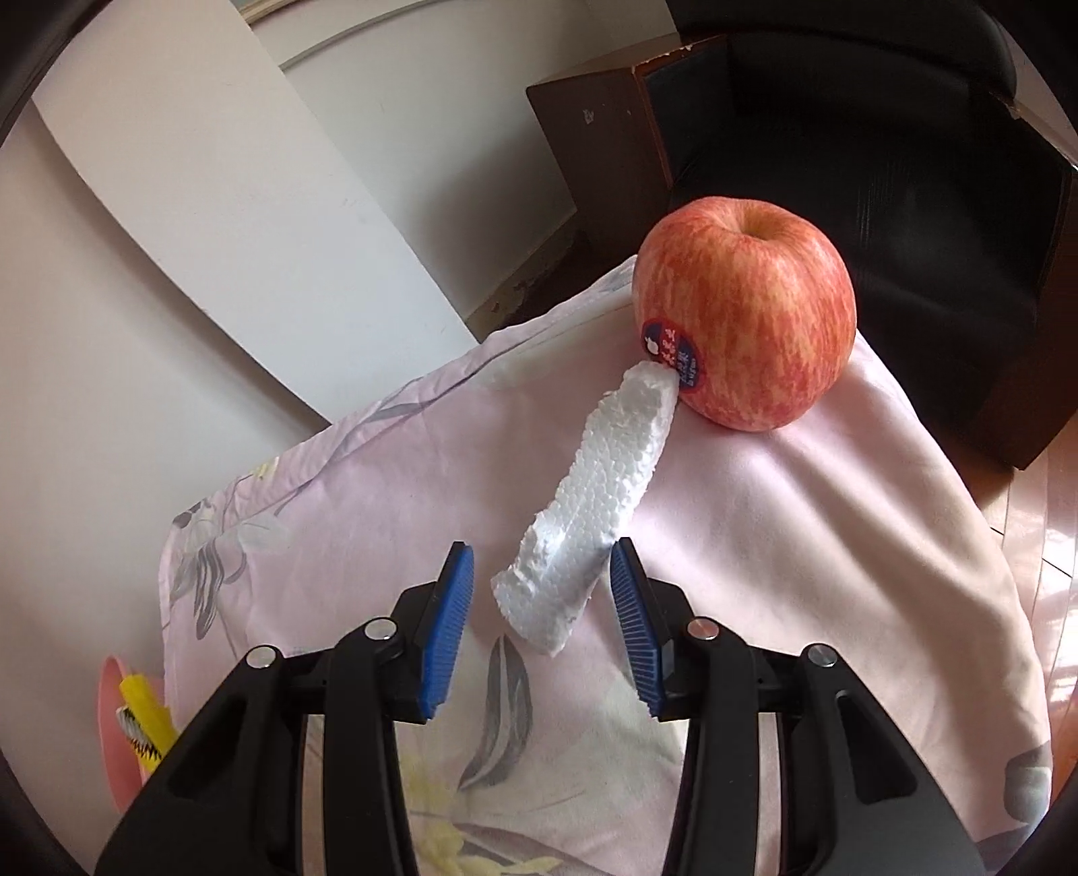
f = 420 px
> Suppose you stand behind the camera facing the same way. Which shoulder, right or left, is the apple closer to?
Right.
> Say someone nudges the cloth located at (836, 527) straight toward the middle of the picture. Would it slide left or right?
Left.
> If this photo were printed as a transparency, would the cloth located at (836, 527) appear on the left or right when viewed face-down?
Left.
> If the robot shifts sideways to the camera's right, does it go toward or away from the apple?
Toward.
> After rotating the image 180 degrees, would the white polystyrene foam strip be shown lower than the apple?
No.
